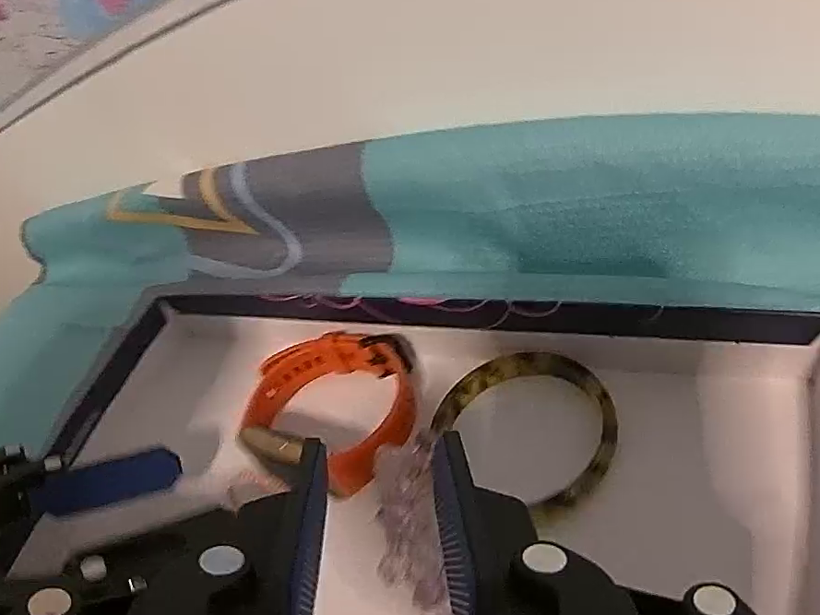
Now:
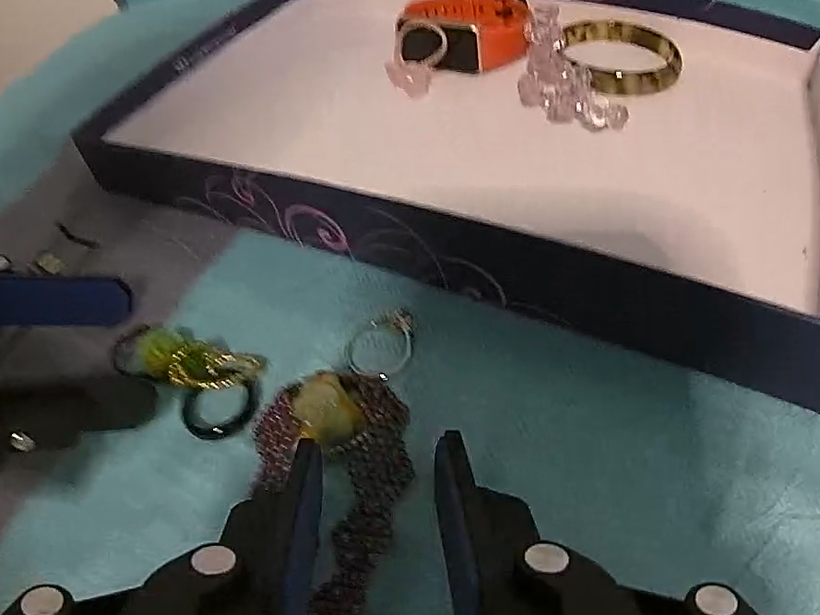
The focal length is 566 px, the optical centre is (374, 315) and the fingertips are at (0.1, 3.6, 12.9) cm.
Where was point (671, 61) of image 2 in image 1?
[605, 428]
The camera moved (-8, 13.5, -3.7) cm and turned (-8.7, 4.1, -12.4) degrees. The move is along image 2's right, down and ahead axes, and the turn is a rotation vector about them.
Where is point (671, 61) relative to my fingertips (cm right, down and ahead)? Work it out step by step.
In image 1: (605, 428)
Lens distortion: too large to triangulate
Depth by eye ≈ 19.8 cm
Right of the camera ≈ 12.6 cm
Down from the camera ≈ -10.8 cm
From the fingertips = (right, down, depth) - fingertips = (12.6, -10.8, 19.8) - (0.1, 3.6, 12.9) = (12.5, -14.4, 6.9) cm
Between the fingers? no
